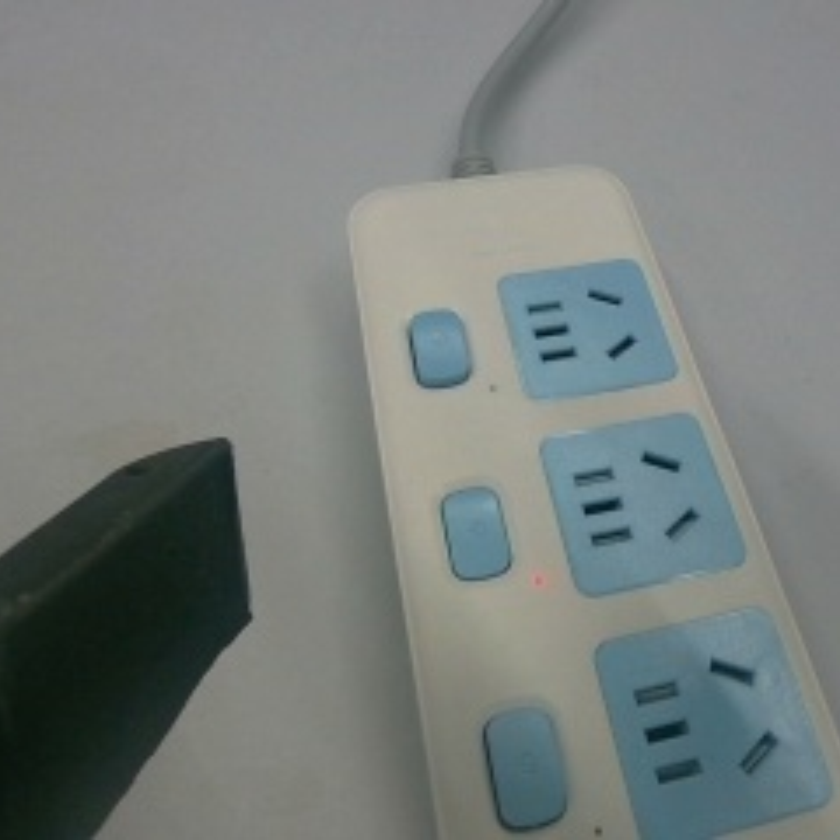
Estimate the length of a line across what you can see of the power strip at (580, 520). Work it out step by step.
True size ~ 6.8 cm
Edge pixels: (398, 549), (744, 495)
Apparent size = sqrt((744 - 398)**2 + (549 - 495)**2) = 350 px
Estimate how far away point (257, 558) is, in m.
0.168
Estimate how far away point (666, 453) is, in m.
0.153
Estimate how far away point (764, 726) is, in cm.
13.0
